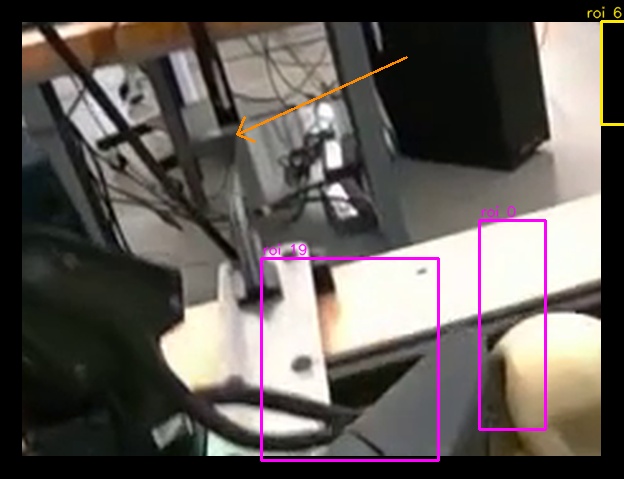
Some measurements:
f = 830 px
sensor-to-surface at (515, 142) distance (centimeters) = 254
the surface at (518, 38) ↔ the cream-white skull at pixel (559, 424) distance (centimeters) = 251
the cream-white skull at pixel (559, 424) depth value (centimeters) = 9
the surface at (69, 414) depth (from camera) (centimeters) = 31
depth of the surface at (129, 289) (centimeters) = 30
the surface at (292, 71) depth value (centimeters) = 320
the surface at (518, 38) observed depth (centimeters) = 244
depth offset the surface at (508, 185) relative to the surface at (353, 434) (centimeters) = 237
